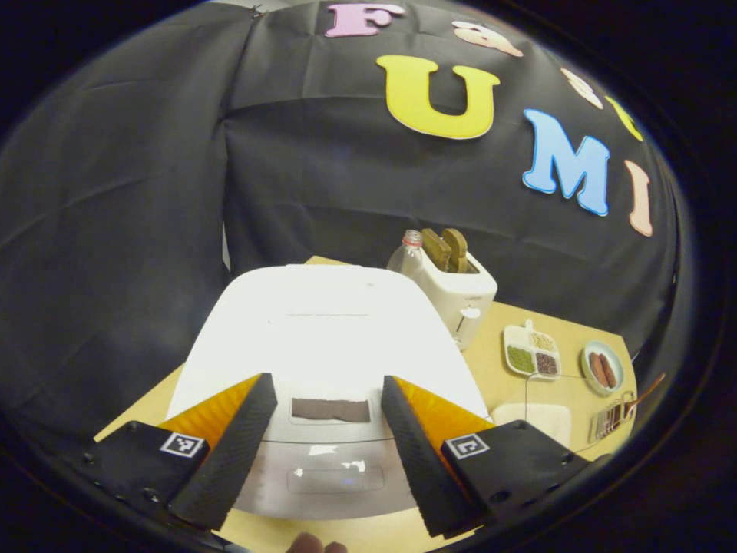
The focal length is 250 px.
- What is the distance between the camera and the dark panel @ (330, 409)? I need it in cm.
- I'd say 14.5 cm.
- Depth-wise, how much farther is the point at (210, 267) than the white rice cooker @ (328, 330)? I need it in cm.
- The point at (210, 267) is farther by 49.3 cm.
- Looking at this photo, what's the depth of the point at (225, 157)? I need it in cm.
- Somewhere near 63.4 cm.
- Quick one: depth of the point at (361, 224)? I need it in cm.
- Depth: 70.6 cm.
